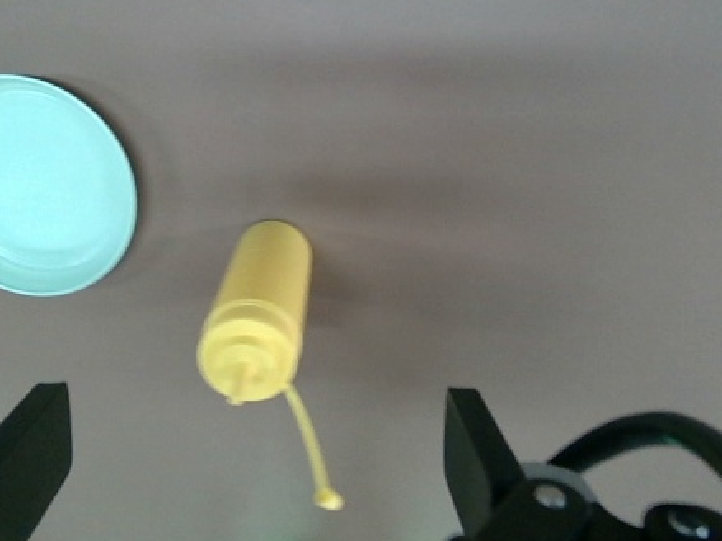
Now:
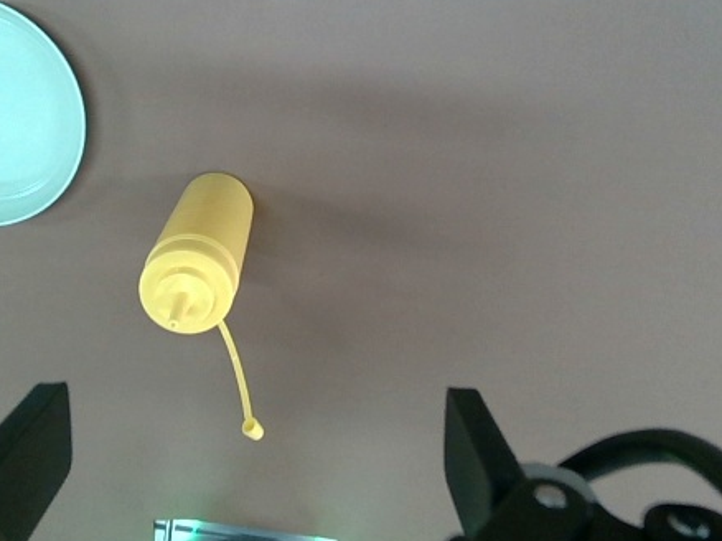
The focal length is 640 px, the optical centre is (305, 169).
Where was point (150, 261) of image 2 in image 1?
[207, 331]
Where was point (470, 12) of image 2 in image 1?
[515, 25]
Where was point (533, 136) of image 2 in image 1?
[599, 146]
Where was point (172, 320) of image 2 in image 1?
[236, 390]
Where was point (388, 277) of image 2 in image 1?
[459, 309]
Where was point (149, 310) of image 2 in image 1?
[212, 381]
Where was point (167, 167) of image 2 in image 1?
[219, 219]
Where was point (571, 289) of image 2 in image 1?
[661, 304]
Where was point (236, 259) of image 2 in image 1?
[295, 317]
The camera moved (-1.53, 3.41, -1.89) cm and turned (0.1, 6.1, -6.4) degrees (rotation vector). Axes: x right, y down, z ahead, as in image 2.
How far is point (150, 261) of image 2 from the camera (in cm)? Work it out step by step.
Match in image 1: (207, 331)
Lens distortion: small
With the camera's turn undone = (207, 331) rotated by (-0.1, -6.1, 6.4) degrees = (118, 320)
Disparity in y = 320 − 261 = 59 px
Pixels from centre = 320 − 169 = 151 px
Depth = (focal length × move down − pixels from centre × move ahead) ÷ disparity = (640 × 3.41 − 151 × (-1.89)) ÷ 59 = (2182.4 − (-285.39)) ÷ 59 = 2467.79 ÷ 59 = 41.8 cm
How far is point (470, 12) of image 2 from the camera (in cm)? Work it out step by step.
Match in image 1: (515, 25)
Lens distortion: small
With the camera's turn undone = (515, 25) rotated by (-0.1, -6.1, 6.4) degrees = (456, 50)
Disparity in y = 50 − 12 = 38 px
Pixels from centre = 50 − 169 = -119 px
Depth = (focal length × move down − pixels from centre × move ahead) ÷ disparity = (640 × 3.41 − (-119) × (-1.89)) ÷ 38 = (2182.4 − 224.91) ÷ 38 = 1957.49 ÷ 38 = 51.5 cm
